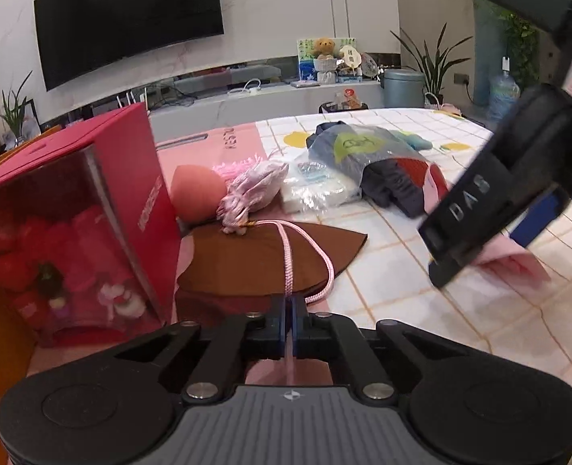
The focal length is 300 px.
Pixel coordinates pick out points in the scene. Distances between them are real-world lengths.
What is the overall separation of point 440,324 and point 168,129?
163.2 cm

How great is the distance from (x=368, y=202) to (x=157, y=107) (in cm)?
170.9

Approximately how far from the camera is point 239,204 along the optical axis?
0.745 ft

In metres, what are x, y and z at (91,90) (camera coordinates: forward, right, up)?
(1.425, -1.218, 0.885)

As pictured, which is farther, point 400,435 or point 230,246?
point 230,246

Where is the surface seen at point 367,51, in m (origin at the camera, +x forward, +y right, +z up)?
(1.656, 0.532, 1.192)

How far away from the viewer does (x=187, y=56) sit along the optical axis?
1.479m

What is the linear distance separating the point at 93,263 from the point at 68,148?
6.0cm

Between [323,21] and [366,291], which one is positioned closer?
[366,291]

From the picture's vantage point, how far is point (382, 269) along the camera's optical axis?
0.186 meters

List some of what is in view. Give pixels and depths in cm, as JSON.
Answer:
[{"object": "small pink drawstring pouch", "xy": [255, 188], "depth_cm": 23.4}]

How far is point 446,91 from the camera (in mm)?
1890

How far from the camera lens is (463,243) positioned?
11.2 cm

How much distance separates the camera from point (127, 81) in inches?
57.84

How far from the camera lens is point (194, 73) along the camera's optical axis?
155.6cm

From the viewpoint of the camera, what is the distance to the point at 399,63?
1.734m

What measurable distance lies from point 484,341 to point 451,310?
0.028m

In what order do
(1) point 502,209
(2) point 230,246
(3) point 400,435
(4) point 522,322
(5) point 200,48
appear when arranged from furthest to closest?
(5) point 200,48 > (2) point 230,246 > (4) point 522,322 > (1) point 502,209 > (3) point 400,435
